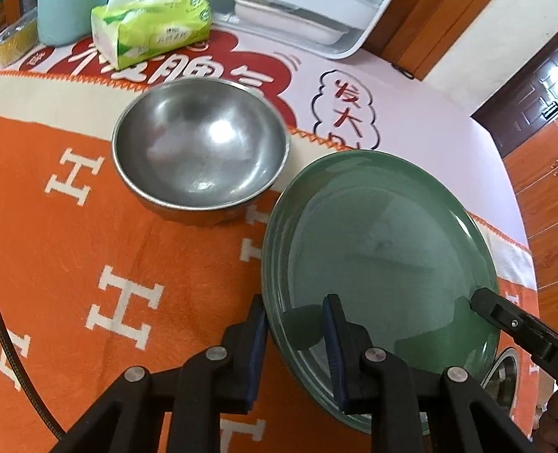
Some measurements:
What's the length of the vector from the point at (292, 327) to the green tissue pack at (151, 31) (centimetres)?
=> 30.9 cm.
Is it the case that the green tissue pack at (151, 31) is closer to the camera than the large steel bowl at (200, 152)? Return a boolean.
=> False
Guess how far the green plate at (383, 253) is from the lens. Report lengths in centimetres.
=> 15.5 cm.
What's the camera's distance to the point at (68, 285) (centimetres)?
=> 14.0 cm.
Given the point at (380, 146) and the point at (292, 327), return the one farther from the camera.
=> The point at (380, 146).
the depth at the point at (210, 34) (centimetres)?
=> 29.8 cm.
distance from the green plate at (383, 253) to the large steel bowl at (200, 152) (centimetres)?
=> 13.9 cm.
